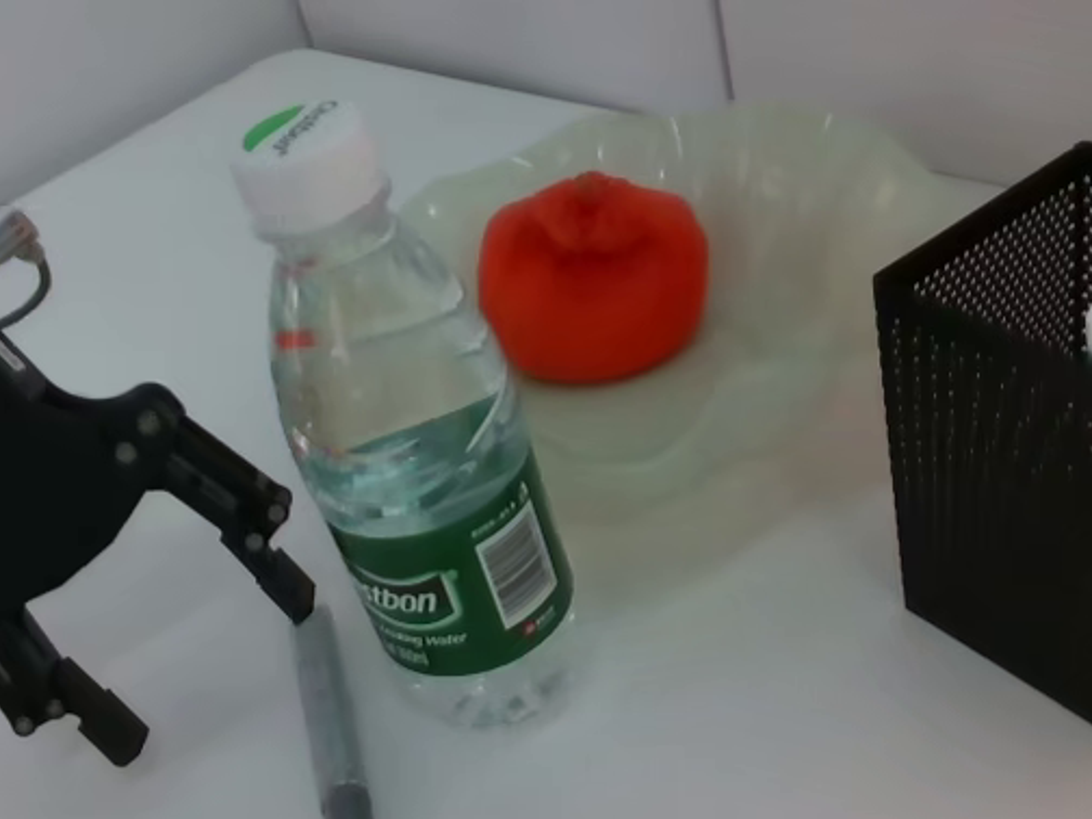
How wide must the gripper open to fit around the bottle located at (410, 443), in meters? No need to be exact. 0.05 meters
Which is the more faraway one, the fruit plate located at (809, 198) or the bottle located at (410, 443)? the fruit plate
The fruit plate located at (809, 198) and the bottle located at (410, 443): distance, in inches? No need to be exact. 10 inches
